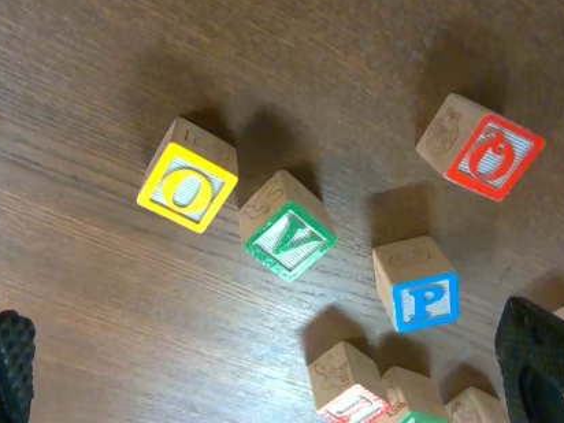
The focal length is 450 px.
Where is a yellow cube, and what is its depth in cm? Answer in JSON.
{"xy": [190, 178], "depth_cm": 17.1}
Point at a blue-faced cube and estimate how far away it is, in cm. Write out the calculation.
Position in the image: (416, 277)
Endpoints: (407, 240), (427, 326)
Size in the image = √((427 - 407)² + (326 - 240)²) = 88 px
Physical size ≈ 4.2 cm
Distance = focal length · physical size / size in the image = 450 · 4.2 / 88 = 21.5 cm
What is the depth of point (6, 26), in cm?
17.2
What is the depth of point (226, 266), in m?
0.227
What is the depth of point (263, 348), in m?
0.253
